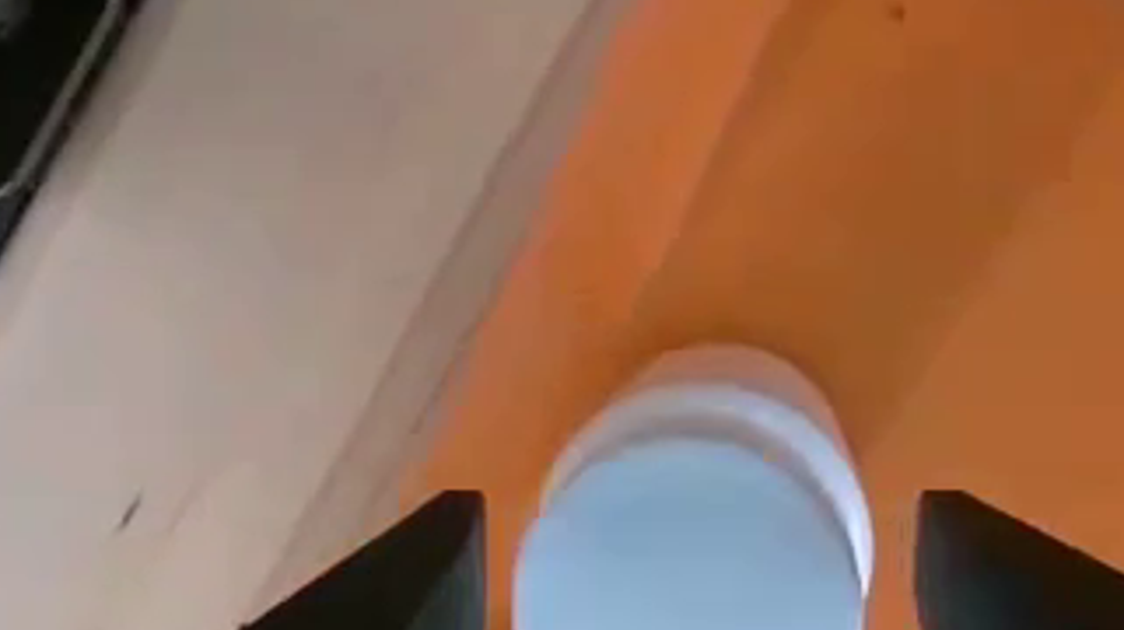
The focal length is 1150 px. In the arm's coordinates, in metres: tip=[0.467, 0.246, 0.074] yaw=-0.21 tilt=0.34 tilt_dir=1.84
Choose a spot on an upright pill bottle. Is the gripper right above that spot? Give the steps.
Upright pill bottle: at (691, 596)
Going straight down, the gripper lands at: (723, 555)
Error right in the picture ≈ -0.003 m
Error up in the picture ≈ -0.003 m
Picture right, in the arm's axes = (cos(yaw), sin(yaw)) = (cos(-0.21), sin(-0.21)) = (0.978, -0.208)
Picture up, in the arm's axes = (-sin(yaw), cos(yaw)) = (0.208, 0.978)
Move = error right × picture right + error up × picture up = -0.003 × (0.978, -0.208) + (-0.003) × (0.208, 0.978) = (-0.004, -0.002) m
Target = tip + move = (0.467, 0.246) + (-0.004, -0.002) = (0.463, 0.244) m
Distance to move = √((-0.004)² + (-0.002)²) = 0.004 m
Lined up (within 0.02 m)? 0.004 < 0.02, so yes
